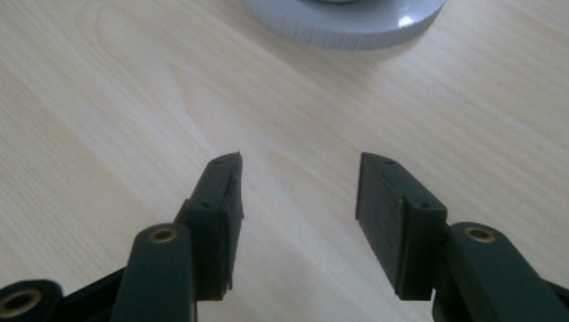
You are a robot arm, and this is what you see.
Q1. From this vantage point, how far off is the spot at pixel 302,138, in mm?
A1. 189 mm

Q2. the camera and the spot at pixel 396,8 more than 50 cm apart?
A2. no

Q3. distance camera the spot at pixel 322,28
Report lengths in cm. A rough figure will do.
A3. 21 cm

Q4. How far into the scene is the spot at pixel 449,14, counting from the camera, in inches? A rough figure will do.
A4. 9 in

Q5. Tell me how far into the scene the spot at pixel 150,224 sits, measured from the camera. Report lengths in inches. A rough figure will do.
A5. 6 in

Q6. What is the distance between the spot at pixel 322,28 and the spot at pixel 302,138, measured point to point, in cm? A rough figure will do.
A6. 7 cm

